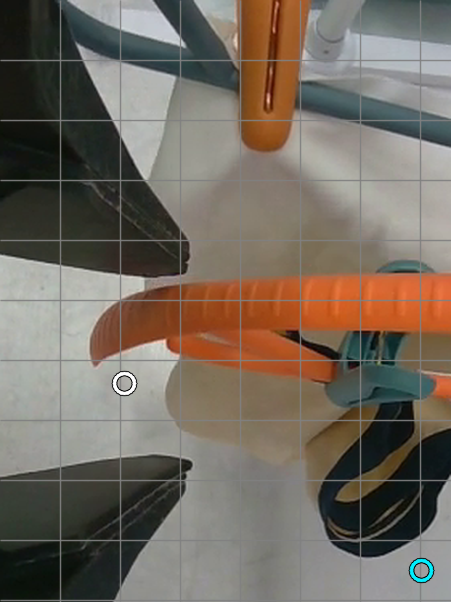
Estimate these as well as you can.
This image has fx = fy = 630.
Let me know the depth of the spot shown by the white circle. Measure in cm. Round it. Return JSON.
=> {"estimate_cm": 48}
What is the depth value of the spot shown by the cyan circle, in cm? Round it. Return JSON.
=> {"estimate_cm": 48}
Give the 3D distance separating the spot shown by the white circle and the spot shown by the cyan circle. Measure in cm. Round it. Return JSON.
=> {"estimate_cm": 28}
